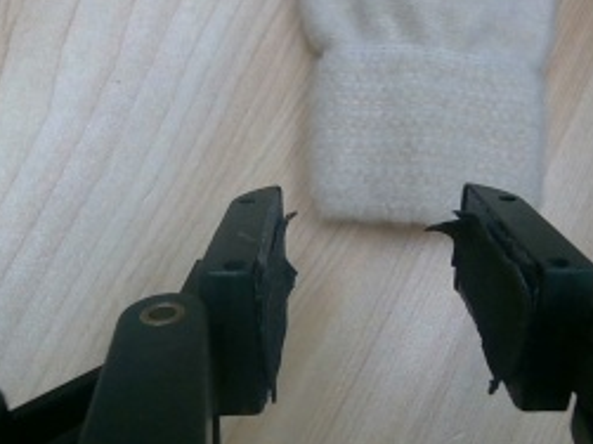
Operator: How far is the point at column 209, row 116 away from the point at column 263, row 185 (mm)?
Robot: I get 28mm.
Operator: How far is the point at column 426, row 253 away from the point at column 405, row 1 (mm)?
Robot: I get 79mm.
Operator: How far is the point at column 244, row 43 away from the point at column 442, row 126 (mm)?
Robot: I get 72mm.
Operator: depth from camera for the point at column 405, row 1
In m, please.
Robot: Roughly 0.157m.
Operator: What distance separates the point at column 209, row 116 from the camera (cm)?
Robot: The depth is 16.9cm.
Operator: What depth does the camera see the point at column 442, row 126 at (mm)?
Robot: The depth is 152mm.
